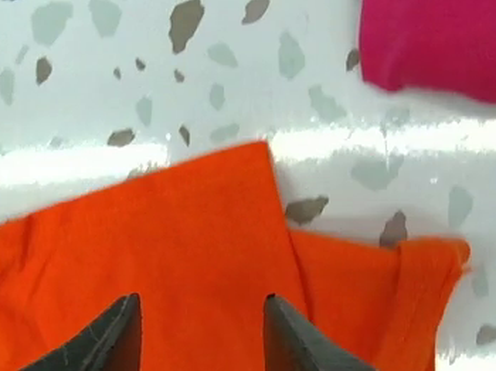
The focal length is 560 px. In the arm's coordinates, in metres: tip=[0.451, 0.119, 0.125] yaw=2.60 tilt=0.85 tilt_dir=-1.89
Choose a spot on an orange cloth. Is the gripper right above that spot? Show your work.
Orange cloth: at (192, 235)
Going straight down, the gripper lands at: (258, 272)
Gap right in the picture ≈ -0.030 m
Gap up in the picture ≈ 0.016 m
Picture right, in the arm's axes = (cos(yaw), sin(yaw)) = (cos(2.60), sin(2.60)) = (-0.857, 0.516)
Picture up, in the arm's axes = (-sin(yaw), cos(yaw)) = (-0.516, -0.857)
Move = gap right × picture right + gap up × picture up = -0.030 × (-0.857, 0.516) + 0.016 × (-0.516, -0.857) = (0.017, -0.029) m
New position = tip + move = (0.451, 0.119) + (0.017, -0.029) = (0.468, 0.090) m
Length of the move = √(0.017² + (-0.029)²) = 0.034 m
Lined up (within 0.02 m)? 0.034 ≥ 0.02, so no
